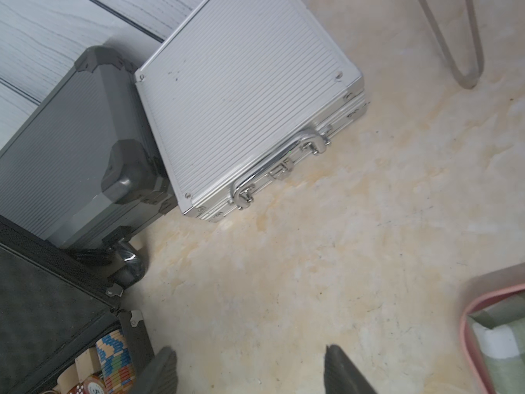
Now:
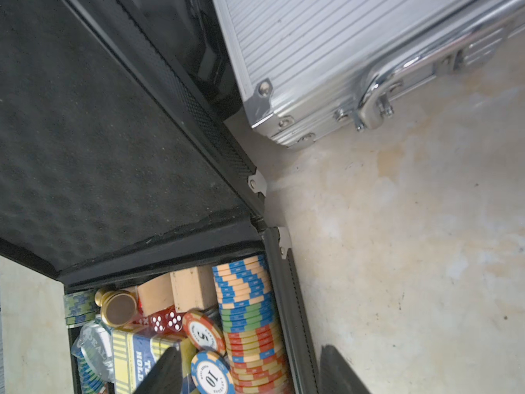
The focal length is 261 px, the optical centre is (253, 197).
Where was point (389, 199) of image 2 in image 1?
[264, 242]
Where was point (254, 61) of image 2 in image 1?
[183, 182]
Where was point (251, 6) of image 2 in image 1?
[179, 156]
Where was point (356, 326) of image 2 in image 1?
[259, 321]
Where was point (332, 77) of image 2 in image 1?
[218, 188]
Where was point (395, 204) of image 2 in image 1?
[268, 244]
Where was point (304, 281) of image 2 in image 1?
[228, 301]
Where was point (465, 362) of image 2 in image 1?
[309, 323]
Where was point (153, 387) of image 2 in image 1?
on the gripper
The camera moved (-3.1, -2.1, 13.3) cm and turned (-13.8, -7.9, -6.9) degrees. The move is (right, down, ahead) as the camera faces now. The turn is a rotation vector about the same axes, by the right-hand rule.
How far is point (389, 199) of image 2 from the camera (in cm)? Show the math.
In image 1: (264, 242)
Lens distortion: small
With the camera's turn undone = (264, 242) rotated by (13.8, 7.9, 6.9) degrees = (298, 182)
Parallax in x = 298 − 389 = -91 px
Pixels from centre = 298 − 253 = 45 px
Depth = (focal length × move right − pixels from centre × move ahead) / parallax = (261 × (-3.1) − 45 × 13.3) / (-91) = (-809.1 − 598.5) / (-91) = -1407.6 / (-91) = 15.5 cm
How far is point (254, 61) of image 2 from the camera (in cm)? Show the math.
In image 1: (183, 182)
Lens distortion: small, but non-square pixels can throw off triangulation
Depth ≈ 13.7 cm
